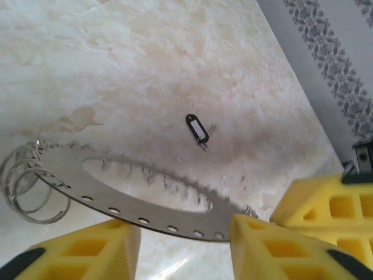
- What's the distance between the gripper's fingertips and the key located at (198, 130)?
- Estimated at 250 millimetres.
